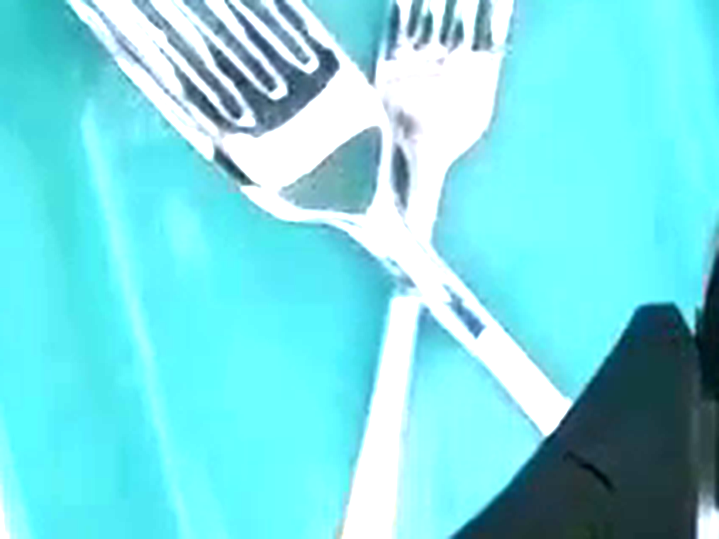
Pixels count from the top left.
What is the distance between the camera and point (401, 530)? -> 210 mm
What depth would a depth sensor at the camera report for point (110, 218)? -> 201 mm
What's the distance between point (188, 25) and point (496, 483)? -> 99 mm
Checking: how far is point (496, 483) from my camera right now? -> 211 mm
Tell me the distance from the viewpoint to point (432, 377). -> 208 mm
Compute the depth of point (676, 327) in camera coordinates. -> 100 mm
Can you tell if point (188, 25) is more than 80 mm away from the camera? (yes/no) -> yes
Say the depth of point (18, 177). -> 176 mm
